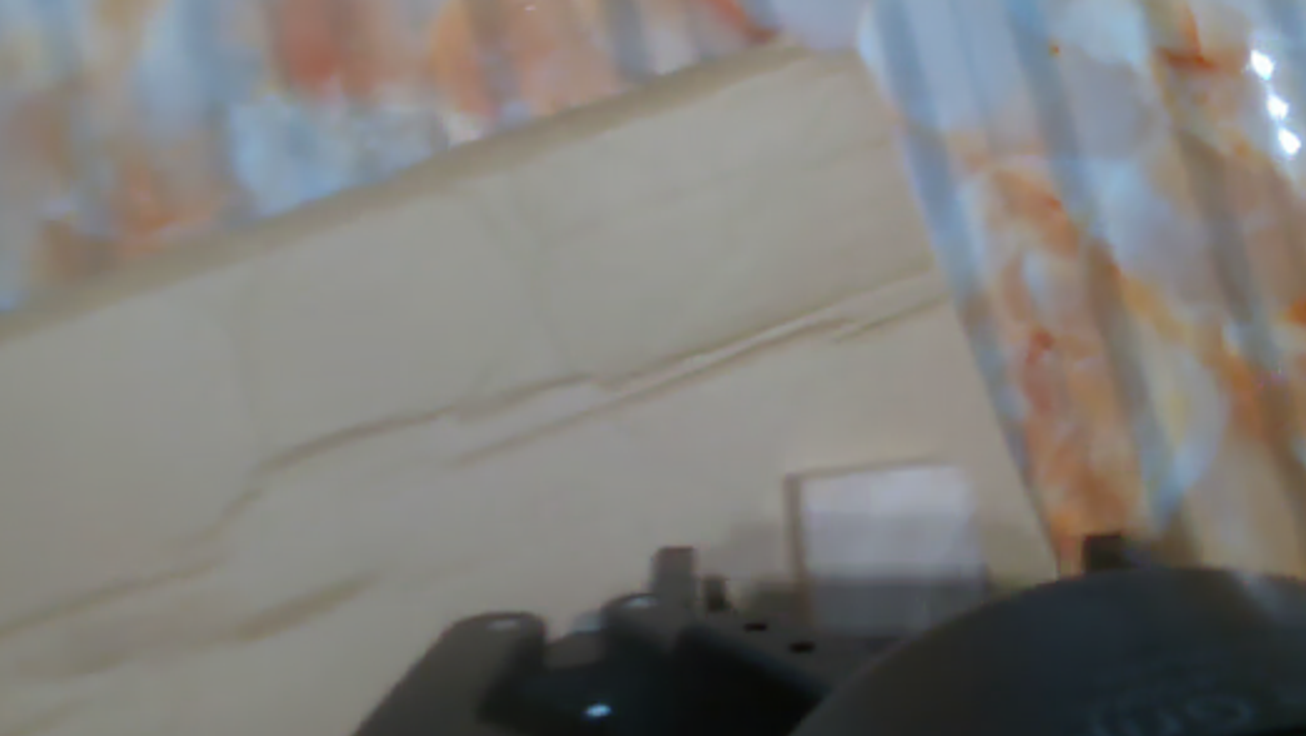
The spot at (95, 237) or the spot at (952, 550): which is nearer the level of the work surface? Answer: It's the spot at (95, 237).
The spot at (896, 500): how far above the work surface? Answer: It's 0.057m up.
